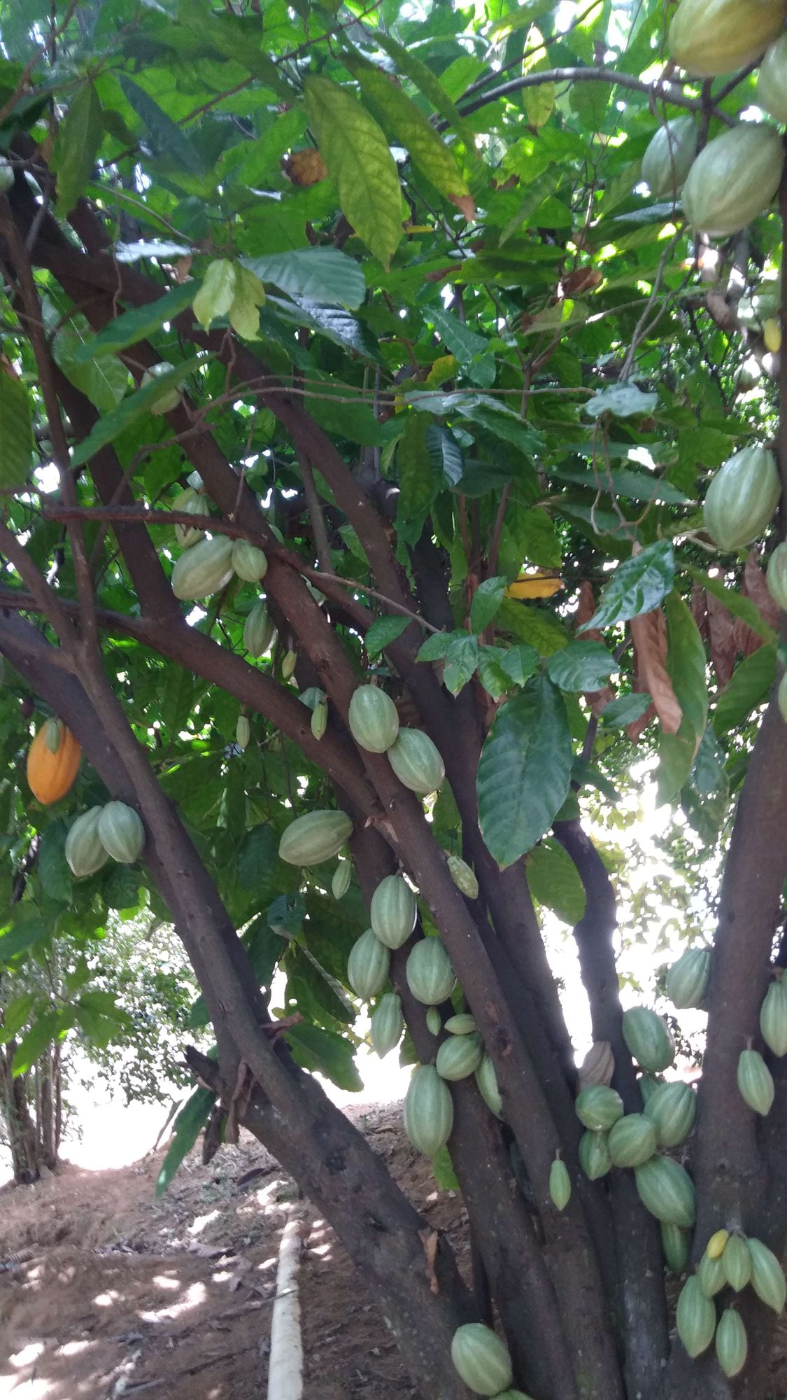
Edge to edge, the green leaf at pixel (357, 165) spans nine centimetres.
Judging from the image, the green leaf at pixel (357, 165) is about twenty-nine centimetres long.
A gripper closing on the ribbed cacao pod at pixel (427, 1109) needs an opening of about nine centimetres.
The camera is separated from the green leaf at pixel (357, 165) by one hundred ninety-five centimetres.
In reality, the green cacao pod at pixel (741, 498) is ten centimetres wide.
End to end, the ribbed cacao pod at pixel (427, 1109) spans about sixteen centimetres.
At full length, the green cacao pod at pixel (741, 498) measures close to fifteen centimetres.
